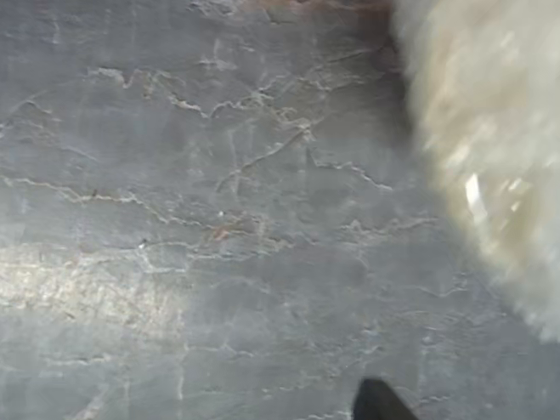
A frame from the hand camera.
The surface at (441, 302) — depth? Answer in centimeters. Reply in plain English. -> From where the picture was taken, the surface at (441, 302) is about 33.4 centimeters away.
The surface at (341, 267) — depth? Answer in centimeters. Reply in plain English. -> From where the picture was taken, the surface at (341, 267) is about 28.0 centimeters away.
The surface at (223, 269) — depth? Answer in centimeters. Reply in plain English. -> From where the picture was taken, the surface at (223, 269) is about 24.0 centimeters away.
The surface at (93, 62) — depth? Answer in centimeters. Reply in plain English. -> From where the picture was taken, the surface at (93, 62) is about 17.9 centimeters away.
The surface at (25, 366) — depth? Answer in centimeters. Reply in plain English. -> From where the picture was taken, the surface at (25, 366) is about 20.1 centimeters away.
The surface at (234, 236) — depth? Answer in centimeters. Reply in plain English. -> From where the picture was taken, the surface at (234, 236) is about 23.8 centimeters away.
